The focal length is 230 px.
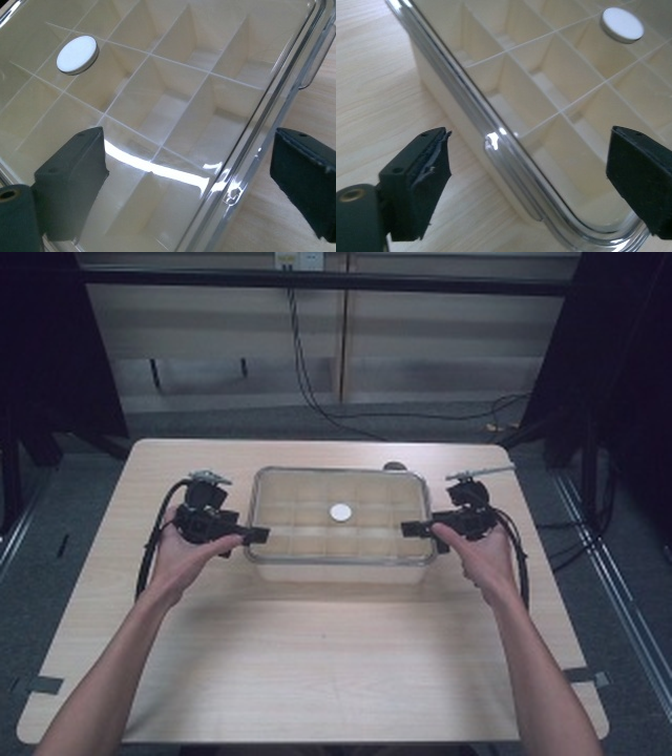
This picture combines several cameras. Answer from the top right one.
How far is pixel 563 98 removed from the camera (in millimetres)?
229

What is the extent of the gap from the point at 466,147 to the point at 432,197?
0.341ft

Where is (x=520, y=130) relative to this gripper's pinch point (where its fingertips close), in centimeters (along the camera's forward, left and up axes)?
(8.6, -0.4, 0.3)

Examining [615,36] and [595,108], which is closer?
[615,36]

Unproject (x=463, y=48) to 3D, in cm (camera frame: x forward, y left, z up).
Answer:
(22.2, 3.9, 7.5)

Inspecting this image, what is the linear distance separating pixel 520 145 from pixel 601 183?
86 millimetres

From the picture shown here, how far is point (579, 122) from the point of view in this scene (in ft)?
0.721

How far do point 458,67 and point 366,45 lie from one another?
0.139 meters

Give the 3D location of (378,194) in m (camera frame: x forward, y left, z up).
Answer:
(0.064, 0.035, -0.019)

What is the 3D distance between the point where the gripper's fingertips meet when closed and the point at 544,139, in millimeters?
79

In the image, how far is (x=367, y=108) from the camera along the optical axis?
18.2 cm

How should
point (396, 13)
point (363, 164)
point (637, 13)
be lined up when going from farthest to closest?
1. point (637, 13)
2. point (363, 164)
3. point (396, 13)

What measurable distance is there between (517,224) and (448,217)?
0.050 m

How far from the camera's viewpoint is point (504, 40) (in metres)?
0.243

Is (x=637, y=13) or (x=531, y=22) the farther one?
(x=637, y=13)

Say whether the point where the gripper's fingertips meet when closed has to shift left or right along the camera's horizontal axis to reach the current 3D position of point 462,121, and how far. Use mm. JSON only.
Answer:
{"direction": "left", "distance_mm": 40}

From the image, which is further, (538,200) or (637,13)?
(637,13)

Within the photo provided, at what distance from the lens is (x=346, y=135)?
0.169 metres

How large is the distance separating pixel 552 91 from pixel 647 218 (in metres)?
0.170

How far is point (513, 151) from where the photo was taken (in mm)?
108

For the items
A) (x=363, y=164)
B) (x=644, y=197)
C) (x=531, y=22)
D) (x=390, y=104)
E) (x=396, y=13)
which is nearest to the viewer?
(x=644, y=197)

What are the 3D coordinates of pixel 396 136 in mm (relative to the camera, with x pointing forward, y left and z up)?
(176, 83, -9)

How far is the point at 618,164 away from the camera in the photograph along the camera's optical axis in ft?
0.292

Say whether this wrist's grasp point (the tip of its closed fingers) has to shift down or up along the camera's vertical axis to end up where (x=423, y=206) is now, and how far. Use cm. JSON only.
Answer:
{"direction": "down", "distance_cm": 1.8}

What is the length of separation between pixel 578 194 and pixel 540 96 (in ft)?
0.278

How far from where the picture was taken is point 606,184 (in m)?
0.158

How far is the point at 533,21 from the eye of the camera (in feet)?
0.708
